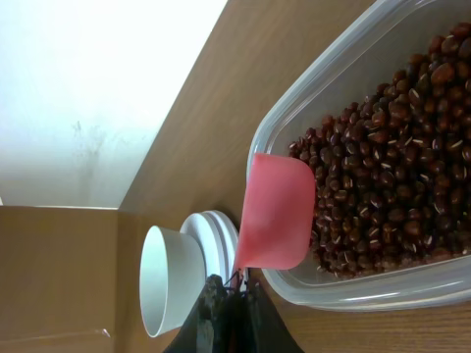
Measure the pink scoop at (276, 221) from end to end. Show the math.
Actual size ≈ 4.0 cm
Opposite edges: (269, 268), (286, 158)
Apparent size = √((286 − 269)² + (268 − 158)²) = 111 px
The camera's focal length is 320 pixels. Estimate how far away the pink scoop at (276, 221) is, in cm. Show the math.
Distance = focal length × actual size ÷ apparent size = 320 × 4.0 ÷ 111 = 11.5 cm
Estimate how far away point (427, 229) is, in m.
0.139
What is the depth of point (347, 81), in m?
0.168
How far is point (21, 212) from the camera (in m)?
1.048
